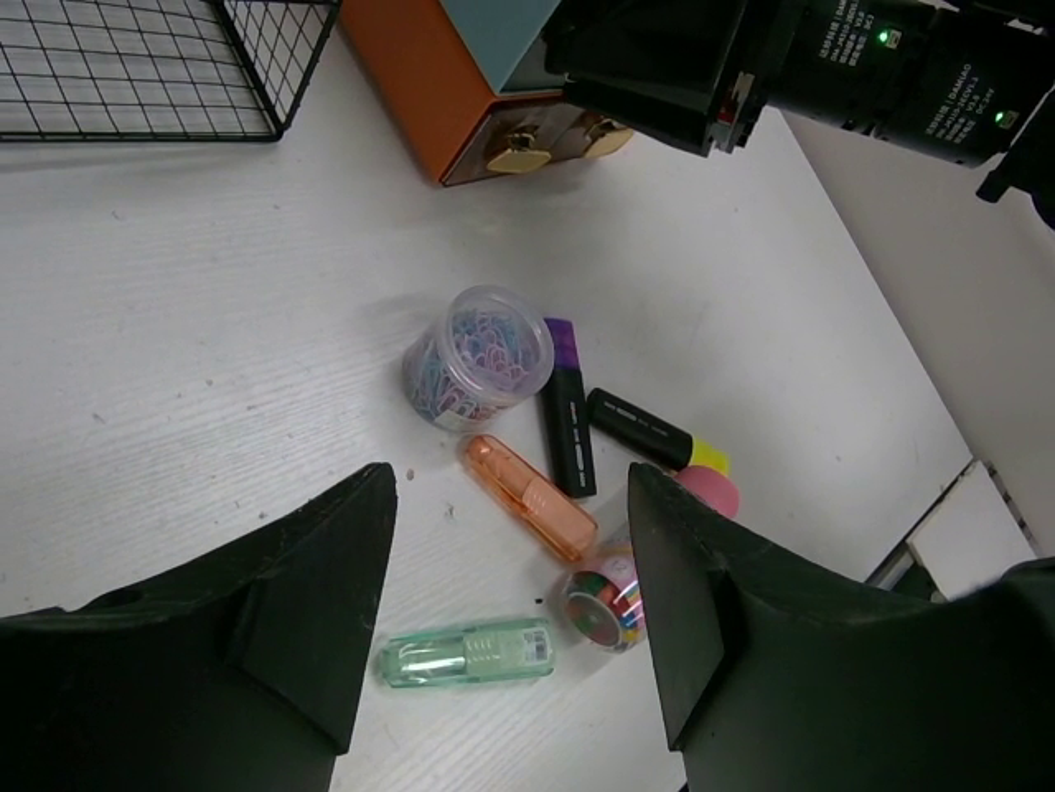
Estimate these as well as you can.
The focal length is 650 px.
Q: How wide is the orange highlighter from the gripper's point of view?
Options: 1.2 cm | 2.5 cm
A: 2.5 cm
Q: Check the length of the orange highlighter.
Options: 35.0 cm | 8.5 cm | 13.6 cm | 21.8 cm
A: 8.5 cm
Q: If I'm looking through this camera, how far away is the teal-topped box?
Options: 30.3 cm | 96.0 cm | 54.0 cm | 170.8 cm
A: 30.3 cm
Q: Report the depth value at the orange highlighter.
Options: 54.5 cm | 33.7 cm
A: 33.7 cm
